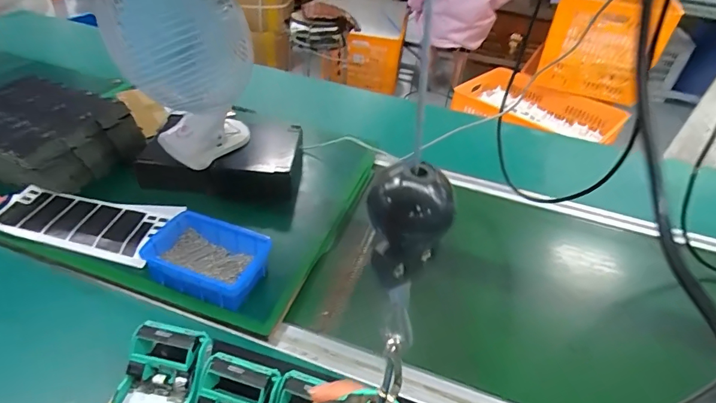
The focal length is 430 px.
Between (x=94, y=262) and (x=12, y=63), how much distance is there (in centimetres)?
91.9

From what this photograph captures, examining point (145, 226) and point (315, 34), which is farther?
point (315, 34)

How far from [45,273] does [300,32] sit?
1.955 meters

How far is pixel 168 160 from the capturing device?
696 mm

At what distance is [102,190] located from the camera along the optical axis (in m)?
0.714

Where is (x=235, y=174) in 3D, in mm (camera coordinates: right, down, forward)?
(-197, -43, 691)

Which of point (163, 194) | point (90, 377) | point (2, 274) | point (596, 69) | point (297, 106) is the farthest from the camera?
point (596, 69)

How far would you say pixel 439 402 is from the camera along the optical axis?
498 mm

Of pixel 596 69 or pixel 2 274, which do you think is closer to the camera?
pixel 2 274

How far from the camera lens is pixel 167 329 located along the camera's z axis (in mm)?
449

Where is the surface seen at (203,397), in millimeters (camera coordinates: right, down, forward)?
(-151, 191, 419)

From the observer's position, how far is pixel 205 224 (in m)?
0.598

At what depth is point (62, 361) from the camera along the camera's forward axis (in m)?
0.521

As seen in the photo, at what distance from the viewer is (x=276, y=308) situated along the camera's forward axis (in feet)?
1.888

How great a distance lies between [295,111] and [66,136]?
68.9 cm

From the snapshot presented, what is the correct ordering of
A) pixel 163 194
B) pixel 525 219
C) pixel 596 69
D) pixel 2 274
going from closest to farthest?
1. pixel 2 274
2. pixel 163 194
3. pixel 525 219
4. pixel 596 69

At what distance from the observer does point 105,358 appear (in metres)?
0.516

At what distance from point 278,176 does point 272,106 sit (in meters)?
0.599

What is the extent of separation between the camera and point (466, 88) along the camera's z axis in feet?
7.228

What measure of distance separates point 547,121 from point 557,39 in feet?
1.306

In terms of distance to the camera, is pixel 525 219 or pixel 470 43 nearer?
pixel 525 219

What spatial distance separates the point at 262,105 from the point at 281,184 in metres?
0.641

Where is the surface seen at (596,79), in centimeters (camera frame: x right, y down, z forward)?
(118.3, -60.4, 217.8)
